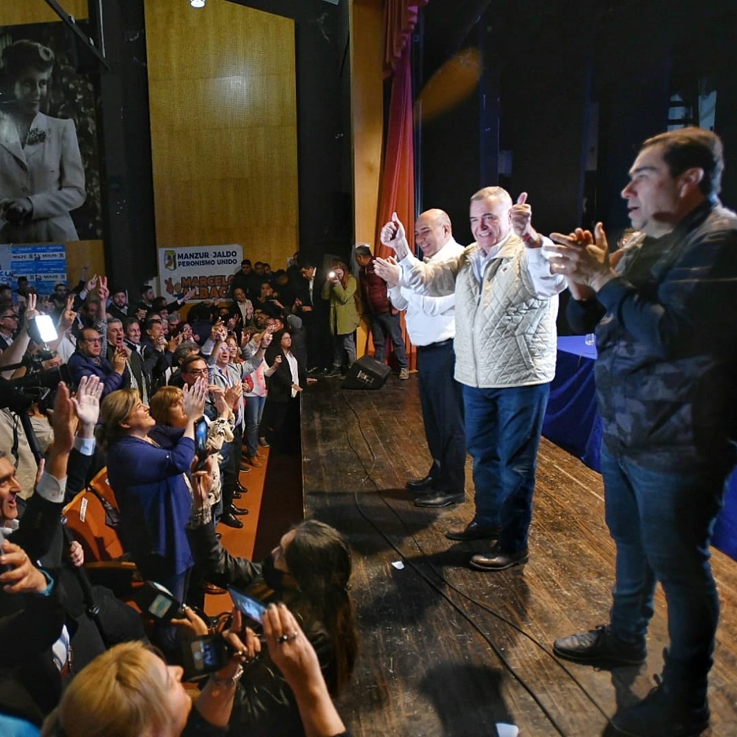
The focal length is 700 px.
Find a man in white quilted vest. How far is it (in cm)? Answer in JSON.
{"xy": [495, 359], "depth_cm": 337.8}
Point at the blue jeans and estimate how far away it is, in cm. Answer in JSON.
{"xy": [666, 556], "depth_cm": 223.9}
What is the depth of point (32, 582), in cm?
196.1
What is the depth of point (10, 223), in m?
2.577
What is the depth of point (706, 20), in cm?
209.8
